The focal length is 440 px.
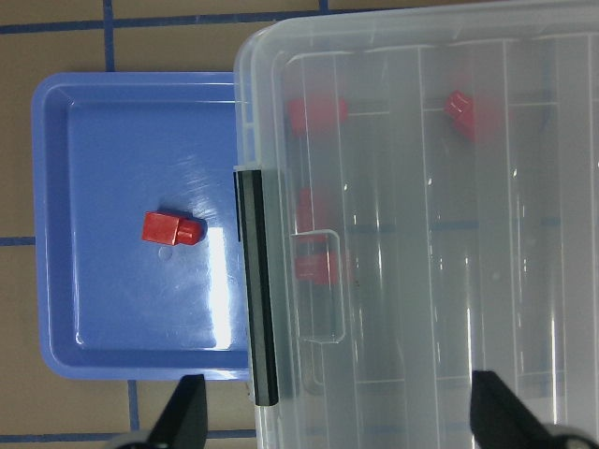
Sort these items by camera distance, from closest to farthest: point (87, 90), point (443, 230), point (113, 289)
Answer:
point (443, 230) → point (87, 90) → point (113, 289)

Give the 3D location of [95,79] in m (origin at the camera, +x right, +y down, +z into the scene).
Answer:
(-0.217, -0.149, 0.450)

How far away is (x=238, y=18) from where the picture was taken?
0.46 m

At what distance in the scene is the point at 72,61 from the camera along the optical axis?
18.49 inches

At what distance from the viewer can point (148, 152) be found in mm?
478

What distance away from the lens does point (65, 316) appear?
18.95 inches

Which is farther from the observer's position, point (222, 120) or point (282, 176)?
point (222, 120)

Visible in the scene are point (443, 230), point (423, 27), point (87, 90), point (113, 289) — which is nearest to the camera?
point (423, 27)

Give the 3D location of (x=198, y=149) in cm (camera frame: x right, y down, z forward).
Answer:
(-11.8, -8.1, 47.7)

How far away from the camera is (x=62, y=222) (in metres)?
0.47

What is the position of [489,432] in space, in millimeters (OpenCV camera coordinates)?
(50, 58, 120)

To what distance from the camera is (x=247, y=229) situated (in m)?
0.30

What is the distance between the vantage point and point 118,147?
1.566ft

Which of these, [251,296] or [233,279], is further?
[233,279]

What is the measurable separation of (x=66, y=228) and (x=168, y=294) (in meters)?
0.13

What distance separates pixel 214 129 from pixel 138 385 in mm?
303

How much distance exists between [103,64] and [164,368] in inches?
13.14

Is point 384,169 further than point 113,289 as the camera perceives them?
No

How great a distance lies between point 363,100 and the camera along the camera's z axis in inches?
11.20

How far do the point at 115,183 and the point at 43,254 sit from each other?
10.4 centimetres

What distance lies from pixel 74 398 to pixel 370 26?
51.0 cm

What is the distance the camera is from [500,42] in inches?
10.81

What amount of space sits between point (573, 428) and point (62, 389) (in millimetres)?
515
